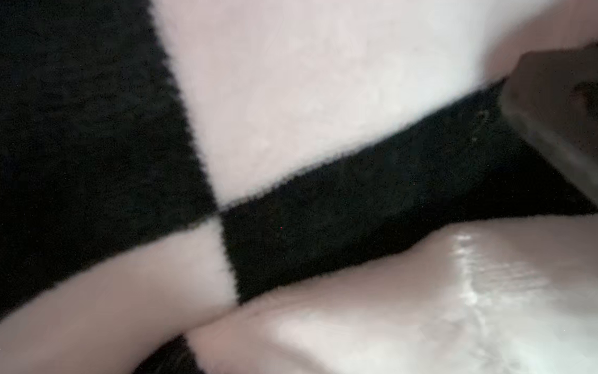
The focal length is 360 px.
the surface at (35, 347) depth value: 6.9 centimeters
the surface at (88, 264) depth value: 6.7 centimeters
the surface at (162, 364) depth value: 8.4 centimeters
the surface at (85, 141) depth value: 5.9 centimeters
the surface at (399, 96) depth value: 8.6 centimeters
